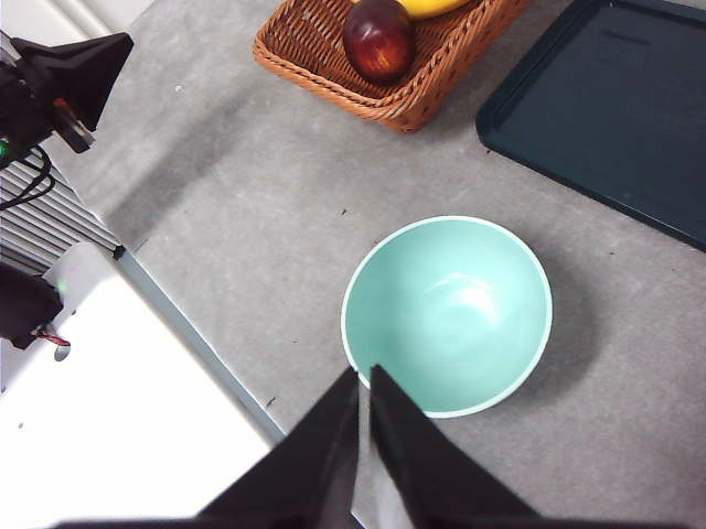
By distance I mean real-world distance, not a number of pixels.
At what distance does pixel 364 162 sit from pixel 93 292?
0.285 meters

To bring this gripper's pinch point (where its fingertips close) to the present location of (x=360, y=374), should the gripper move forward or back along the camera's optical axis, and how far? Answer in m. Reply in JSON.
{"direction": "forward", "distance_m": 0.159}

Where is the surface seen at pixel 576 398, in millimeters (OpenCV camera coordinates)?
(123, 78, 287)

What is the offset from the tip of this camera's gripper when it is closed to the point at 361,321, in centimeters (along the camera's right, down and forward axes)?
(-0.1, 0.6, 18.2)

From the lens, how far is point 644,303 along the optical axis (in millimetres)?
295

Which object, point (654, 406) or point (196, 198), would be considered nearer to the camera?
point (654, 406)

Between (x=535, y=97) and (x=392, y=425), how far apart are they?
0.352m

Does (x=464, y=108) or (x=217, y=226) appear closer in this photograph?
(x=464, y=108)

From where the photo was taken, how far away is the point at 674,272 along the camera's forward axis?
0.296m

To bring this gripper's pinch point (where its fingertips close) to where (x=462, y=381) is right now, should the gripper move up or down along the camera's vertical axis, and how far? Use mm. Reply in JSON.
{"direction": "down", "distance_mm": 43}

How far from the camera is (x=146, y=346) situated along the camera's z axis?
0.420m

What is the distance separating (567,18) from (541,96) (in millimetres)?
76

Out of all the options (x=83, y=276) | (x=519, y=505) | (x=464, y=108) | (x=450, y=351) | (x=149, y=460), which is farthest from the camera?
(x=83, y=276)

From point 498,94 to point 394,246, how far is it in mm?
169

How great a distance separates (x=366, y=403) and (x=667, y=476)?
0.566 feet

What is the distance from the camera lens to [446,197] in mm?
375

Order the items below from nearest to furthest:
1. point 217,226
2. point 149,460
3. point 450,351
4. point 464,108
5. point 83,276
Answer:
1. point 450,351
2. point 149,460
3. point 464,108
4. point 217,226
5. point 83,276

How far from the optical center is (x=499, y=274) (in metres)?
0.311

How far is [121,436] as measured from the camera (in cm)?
39.0

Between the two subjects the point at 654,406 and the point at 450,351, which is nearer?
the point at 654,406

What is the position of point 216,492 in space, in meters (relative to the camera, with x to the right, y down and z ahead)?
(-0.099, 0.157, 0.342)

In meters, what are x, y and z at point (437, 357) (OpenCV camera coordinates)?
(0.049, 0.062, 0.322)

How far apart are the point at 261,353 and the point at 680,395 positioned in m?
0.269

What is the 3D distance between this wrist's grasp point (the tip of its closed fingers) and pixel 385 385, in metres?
0.016

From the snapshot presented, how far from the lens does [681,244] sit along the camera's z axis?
301mm

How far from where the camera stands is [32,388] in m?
0.447

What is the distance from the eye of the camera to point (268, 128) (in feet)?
1.576
